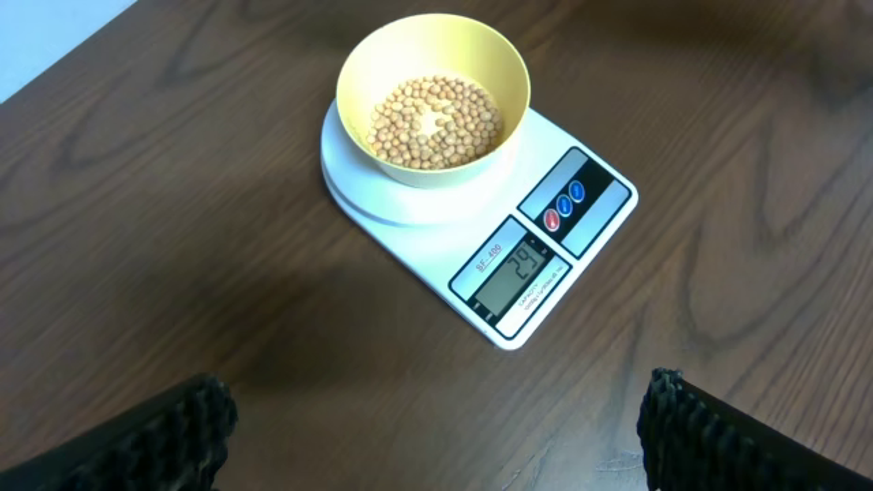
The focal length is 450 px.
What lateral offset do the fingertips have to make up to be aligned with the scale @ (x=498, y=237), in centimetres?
right: 4.0
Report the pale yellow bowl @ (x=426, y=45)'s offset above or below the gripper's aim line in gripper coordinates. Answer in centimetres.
up: 6.2
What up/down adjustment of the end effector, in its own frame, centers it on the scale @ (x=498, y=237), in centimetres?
down: 5.5
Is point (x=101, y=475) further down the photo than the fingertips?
yes
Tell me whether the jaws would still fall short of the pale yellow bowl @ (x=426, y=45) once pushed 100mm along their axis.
yes
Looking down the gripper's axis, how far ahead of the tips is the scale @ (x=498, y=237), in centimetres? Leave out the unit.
20.1
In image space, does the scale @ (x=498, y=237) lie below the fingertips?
no
